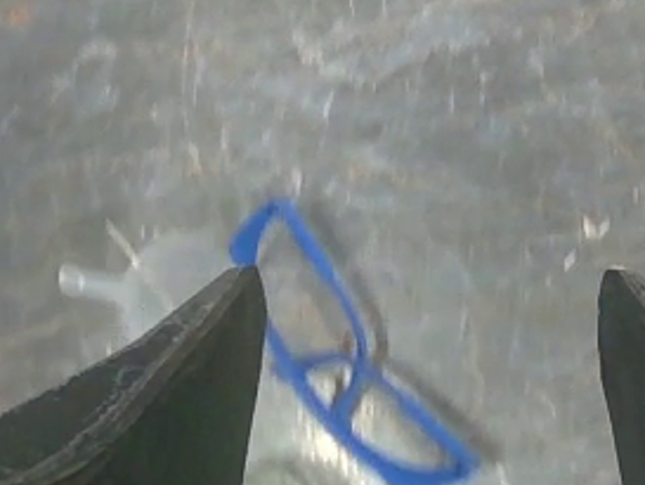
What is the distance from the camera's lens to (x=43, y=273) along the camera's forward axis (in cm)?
49.4

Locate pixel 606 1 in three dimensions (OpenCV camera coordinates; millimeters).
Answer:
(137, -116, 426)

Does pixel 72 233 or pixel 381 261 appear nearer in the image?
pixel 381 261

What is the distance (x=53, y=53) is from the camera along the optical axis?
1.678ft

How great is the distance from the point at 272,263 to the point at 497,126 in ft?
0.418

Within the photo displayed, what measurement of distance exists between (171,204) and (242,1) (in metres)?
0.111

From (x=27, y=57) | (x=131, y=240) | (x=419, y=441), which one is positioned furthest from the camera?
(x=27, y=57)

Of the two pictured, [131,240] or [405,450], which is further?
[131,240]

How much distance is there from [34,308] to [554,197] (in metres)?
0.267

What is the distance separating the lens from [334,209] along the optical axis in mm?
453

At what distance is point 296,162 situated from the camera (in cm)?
46.2

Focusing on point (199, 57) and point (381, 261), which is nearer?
point (381, 261)

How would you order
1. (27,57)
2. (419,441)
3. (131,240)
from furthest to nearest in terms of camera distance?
(27,57) > (131,240) > (419,441)

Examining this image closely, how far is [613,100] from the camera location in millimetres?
419

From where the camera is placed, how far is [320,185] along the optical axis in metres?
0.456

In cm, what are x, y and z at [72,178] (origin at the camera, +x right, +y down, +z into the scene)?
(-12.8, -3.4, 49.7)

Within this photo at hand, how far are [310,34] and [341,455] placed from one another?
206 mm

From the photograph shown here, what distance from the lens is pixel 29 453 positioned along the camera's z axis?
0.275 ft

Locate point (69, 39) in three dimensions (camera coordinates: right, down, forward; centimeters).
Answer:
(-13.5, -11.0, 51.0)

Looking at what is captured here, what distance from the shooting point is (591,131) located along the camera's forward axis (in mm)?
420

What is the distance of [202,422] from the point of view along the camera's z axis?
0.115 m

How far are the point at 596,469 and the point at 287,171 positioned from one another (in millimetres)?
201

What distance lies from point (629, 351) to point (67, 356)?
15.79 inches
